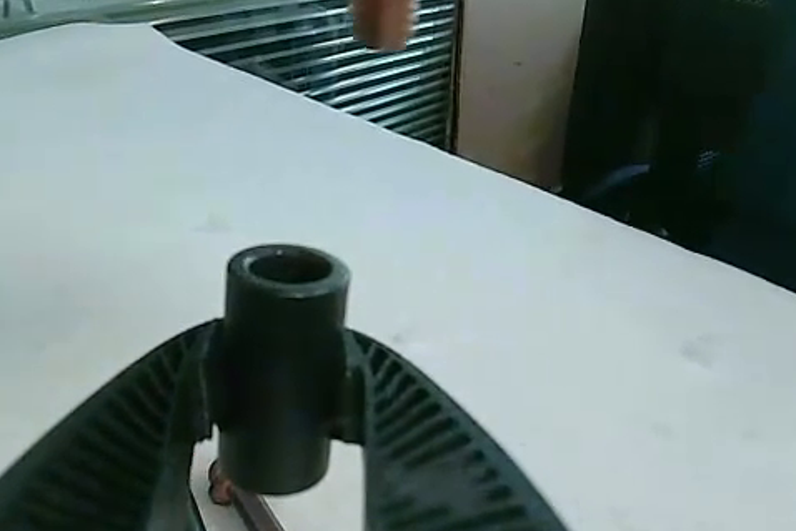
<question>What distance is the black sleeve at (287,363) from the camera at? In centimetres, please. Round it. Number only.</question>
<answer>12</answer>
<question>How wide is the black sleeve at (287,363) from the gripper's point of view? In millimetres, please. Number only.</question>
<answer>23</answer>
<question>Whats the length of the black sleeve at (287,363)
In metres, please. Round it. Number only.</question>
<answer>0.04</answer>
